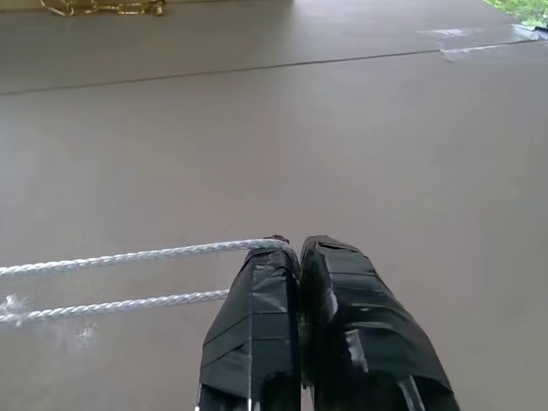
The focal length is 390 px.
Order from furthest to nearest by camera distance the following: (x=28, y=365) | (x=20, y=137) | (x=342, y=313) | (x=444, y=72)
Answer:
(x=444, y=72) → (x=20, y=137) → (x=28, y=365) → (x=342, y=313)

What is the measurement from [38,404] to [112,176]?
0.119 metres

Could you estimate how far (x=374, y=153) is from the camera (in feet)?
0.792

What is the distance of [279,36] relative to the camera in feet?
1.138

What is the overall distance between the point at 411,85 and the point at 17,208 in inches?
10.98

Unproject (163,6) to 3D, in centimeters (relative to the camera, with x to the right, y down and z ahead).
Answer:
(-10.5, -18.9, 36.5)

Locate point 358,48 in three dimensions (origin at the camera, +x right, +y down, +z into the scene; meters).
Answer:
(0.072, -0.134, 0.340)

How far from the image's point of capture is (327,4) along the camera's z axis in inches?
15.88

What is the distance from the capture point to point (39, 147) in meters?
0.226

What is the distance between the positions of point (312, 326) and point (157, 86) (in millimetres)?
247

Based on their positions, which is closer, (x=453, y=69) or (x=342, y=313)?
(x=342, y=313)

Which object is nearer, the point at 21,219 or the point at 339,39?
the point at 21,219

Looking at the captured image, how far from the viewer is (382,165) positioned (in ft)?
0.767

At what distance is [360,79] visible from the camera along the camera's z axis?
0.306 m

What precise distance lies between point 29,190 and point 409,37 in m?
0.337

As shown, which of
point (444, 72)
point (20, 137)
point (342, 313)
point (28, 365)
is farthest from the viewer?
point (444, 72)

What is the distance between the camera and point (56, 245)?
17.5 centimetres

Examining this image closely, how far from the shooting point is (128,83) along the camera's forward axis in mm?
278

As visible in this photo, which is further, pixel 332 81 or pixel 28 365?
pixel 332 81

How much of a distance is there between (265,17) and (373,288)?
0.356 meters

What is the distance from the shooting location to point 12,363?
139 mm

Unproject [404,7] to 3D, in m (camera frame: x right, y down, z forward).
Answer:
(0.135, -0.206, 0.413)
